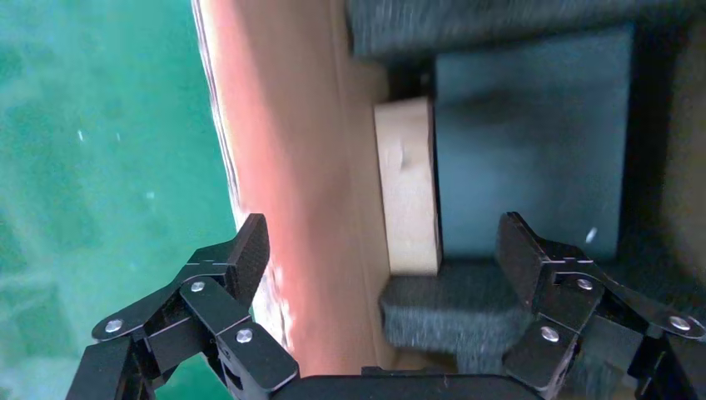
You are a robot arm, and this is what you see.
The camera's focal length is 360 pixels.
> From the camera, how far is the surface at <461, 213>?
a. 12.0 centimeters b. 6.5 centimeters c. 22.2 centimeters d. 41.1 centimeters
d.
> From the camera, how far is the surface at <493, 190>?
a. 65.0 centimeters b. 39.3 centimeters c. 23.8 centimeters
b.
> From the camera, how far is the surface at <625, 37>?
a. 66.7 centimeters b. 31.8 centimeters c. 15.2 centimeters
b.
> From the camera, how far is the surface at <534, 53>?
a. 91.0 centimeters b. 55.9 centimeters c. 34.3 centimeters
c.
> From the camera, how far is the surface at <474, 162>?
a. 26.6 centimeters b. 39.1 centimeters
b.
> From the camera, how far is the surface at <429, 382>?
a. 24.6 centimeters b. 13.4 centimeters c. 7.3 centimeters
c.
